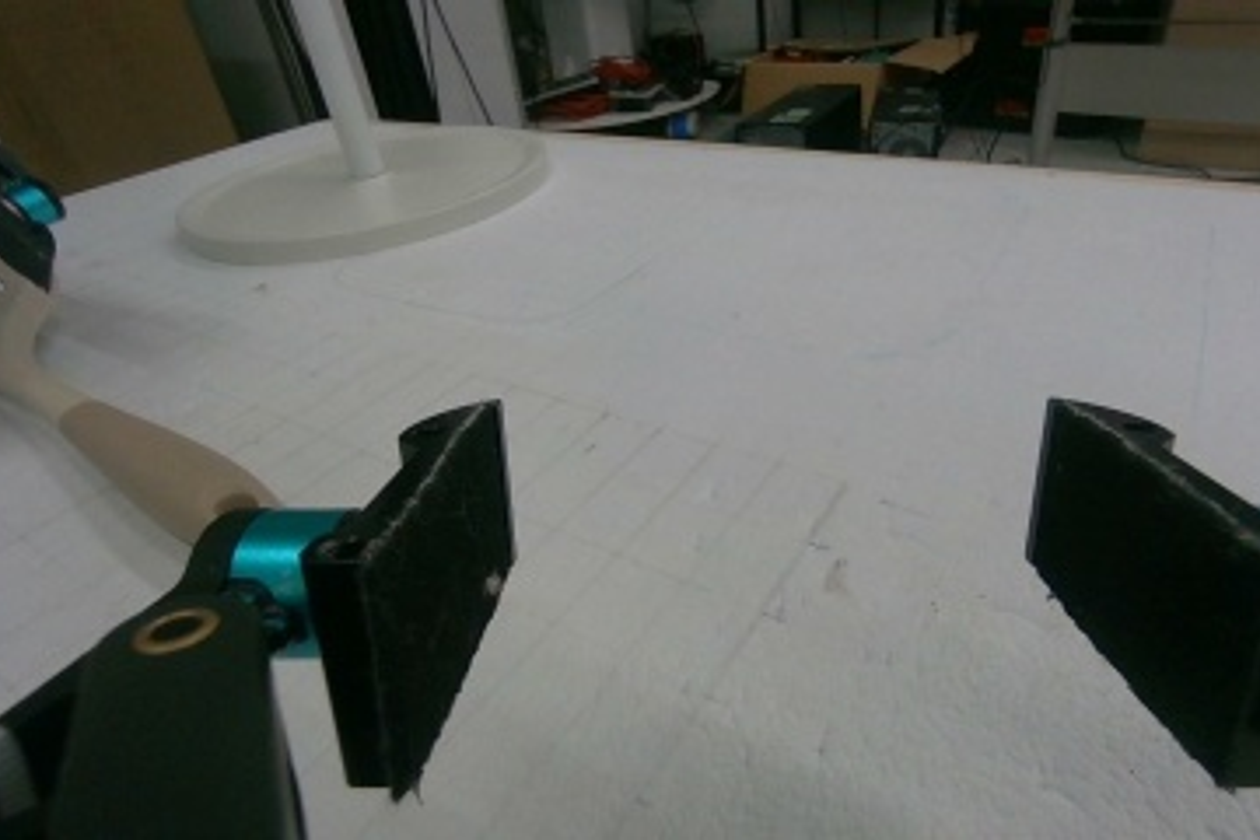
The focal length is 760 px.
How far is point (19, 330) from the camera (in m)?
0.31
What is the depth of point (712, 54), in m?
3.38
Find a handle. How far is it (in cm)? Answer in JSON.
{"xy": [176, 477], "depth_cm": 20.2}
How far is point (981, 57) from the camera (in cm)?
248.0
